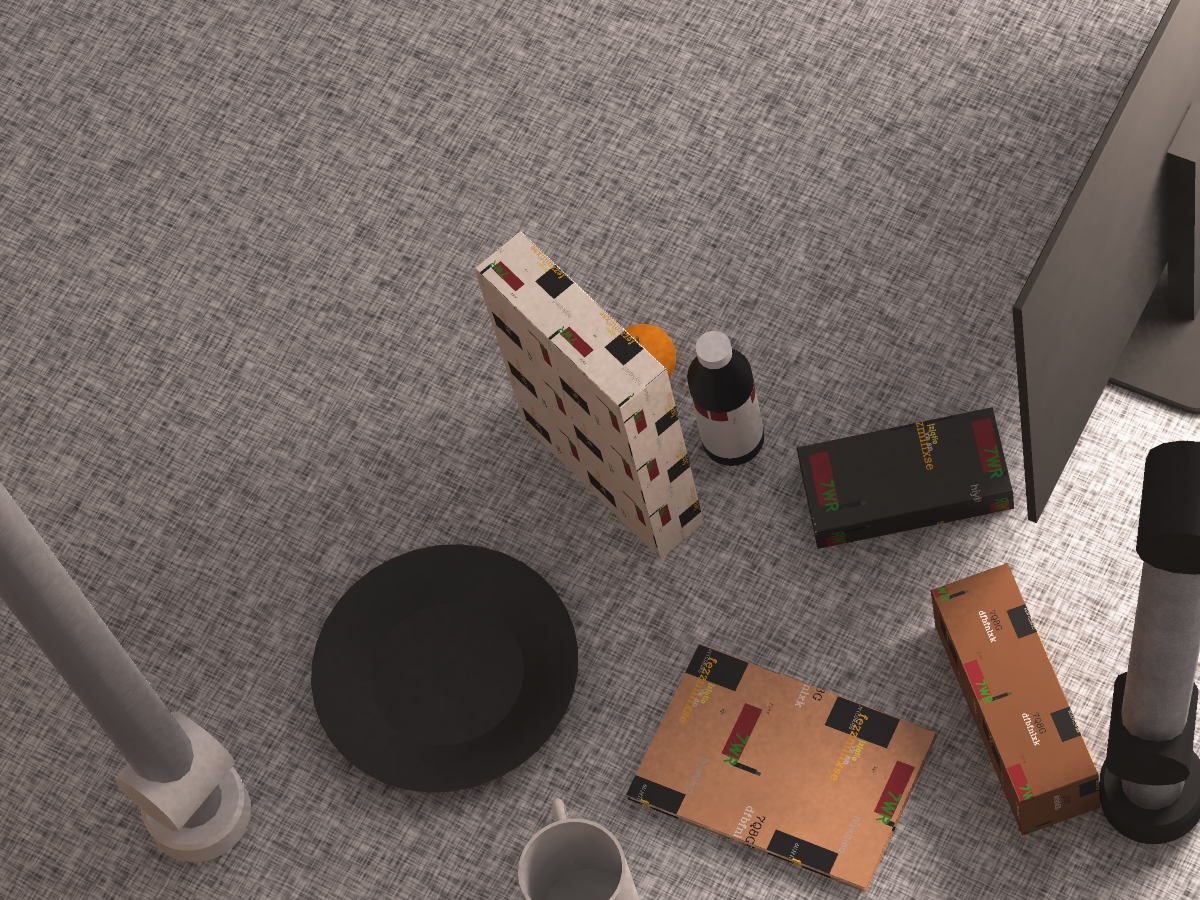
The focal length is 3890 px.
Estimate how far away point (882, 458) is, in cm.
338.8
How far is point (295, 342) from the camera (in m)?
3.56
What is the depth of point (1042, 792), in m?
3.19
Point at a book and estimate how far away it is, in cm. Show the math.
Pixel: (782, 767)
Opposite edges: (662, 719), (902, 812)
Span in pixels = √((902 - 662)² + (812 - 719)²) = 257 px
Real span ≈ 22.2 cm
Depth = focal length × real span / span in pixels = 3890 × 22.2 / 257 = 336.0 cm
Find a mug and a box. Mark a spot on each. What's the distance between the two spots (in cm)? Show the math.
Mug: pixel (574, 862), depth ≈ 326.6 cm
Box: pixel (905, 478), depth ≈ 337.7 cm
Offset across the image ≈ 43.0 cm
Depth offset = 337.7 - 326.6 = 11.1 cm
Total distance = √(offset across the image² + depth offset²) = √(43.0² + 11.1²) = 44.4 cm
